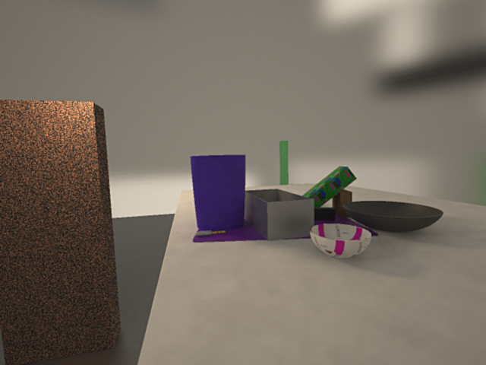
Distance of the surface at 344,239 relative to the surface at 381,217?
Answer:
roughly 97 mm
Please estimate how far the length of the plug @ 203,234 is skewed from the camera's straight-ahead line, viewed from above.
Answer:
roughly 77 deg
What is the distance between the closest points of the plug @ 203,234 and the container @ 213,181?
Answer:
roughly 20 mm
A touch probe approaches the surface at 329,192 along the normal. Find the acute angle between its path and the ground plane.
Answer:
roughly 0 deg
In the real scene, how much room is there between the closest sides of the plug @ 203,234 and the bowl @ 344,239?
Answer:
roughly 181 mm
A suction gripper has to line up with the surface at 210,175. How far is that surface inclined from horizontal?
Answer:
roughly 88 deg
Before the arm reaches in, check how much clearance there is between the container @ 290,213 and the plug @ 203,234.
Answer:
roughly 72 mm
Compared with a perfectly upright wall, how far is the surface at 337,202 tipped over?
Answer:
roughly 0 deg
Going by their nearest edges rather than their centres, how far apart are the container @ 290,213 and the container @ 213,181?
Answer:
roughly 8 mm
